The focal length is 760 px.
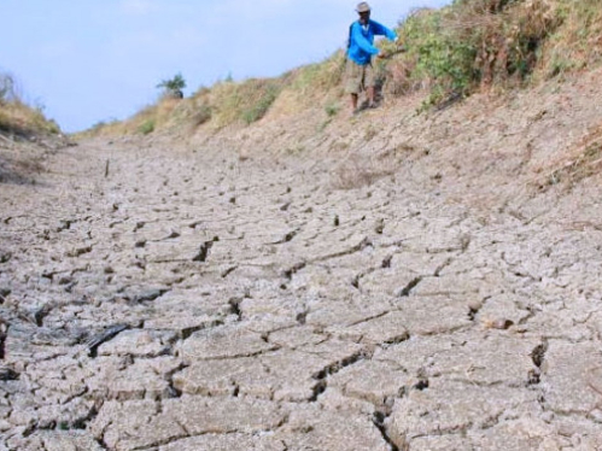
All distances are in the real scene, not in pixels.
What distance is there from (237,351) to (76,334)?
0.66 m

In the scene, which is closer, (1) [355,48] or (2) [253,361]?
(2) [253,361]

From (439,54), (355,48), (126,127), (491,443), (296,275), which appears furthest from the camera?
(126,127)

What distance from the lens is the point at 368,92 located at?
8.96 meters

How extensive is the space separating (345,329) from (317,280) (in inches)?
28.1

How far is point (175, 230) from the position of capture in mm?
4920

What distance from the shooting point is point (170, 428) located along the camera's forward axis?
7.47 feet

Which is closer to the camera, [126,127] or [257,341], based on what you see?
[257,341]

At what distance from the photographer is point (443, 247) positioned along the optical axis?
4067mm

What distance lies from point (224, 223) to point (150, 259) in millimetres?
1035

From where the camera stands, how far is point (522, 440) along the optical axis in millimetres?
2070

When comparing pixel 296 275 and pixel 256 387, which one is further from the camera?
pixel 296 275

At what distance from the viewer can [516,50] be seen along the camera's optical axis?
6.69 meters

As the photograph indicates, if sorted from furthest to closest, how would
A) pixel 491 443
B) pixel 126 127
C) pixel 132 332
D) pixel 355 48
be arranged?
pixel 126 127
pixel 355 48
pixel 132 332
pixel 491 443

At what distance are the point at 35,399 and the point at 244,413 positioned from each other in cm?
66

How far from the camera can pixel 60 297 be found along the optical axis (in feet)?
11.3

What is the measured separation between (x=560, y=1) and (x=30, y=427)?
5911 millimetres

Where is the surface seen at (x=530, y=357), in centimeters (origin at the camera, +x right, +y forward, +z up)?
(78, 259, -45)

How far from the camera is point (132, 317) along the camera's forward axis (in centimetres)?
322

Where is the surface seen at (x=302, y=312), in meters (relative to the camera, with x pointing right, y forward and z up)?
(0.01, 3.24, -0.37)

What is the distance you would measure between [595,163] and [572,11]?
8.77ft

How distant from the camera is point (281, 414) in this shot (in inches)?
92.0

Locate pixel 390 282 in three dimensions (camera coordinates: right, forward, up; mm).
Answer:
(421, 3600, -270)
